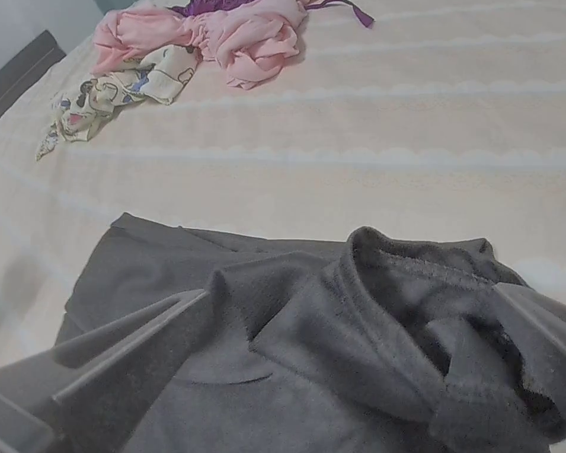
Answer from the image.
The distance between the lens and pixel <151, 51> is 40.7 cm.
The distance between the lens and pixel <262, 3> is 33.9 cm.
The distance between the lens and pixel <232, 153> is 27.7 cm.
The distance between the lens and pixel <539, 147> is 15.5 cm.
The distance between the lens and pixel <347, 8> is 34.8 cm.
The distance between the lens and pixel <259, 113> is 29.3 cm.
